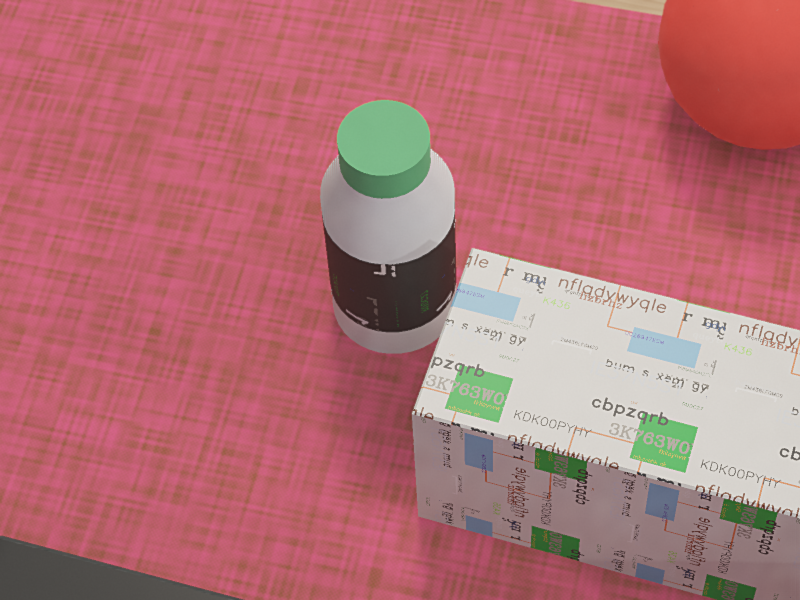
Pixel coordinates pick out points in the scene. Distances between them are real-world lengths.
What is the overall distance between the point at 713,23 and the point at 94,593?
0.291 meters

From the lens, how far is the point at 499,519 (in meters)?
0.682

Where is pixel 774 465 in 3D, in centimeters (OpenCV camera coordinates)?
(11.3, 5.0, 62.4)

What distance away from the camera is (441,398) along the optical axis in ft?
2.099

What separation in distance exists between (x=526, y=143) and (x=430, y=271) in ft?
0.344

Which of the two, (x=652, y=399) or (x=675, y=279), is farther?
(x=675, y=279)

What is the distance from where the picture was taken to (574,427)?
2.076 feet

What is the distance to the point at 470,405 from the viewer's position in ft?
2.093

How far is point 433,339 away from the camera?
736 millimetres

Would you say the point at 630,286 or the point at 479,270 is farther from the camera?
the point at 630,286

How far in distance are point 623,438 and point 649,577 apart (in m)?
0.074

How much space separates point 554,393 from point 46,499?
18.8cm

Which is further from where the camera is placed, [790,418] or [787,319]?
[787,319]

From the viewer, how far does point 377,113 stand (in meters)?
0.667

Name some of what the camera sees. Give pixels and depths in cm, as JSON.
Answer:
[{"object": "bottle", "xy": [389, 229], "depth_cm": 67.2}]

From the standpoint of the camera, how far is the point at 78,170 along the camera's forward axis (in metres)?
0.782

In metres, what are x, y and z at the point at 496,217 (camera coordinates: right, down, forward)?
(0.036, -0.031, 0.764)

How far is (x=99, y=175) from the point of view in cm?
78.1
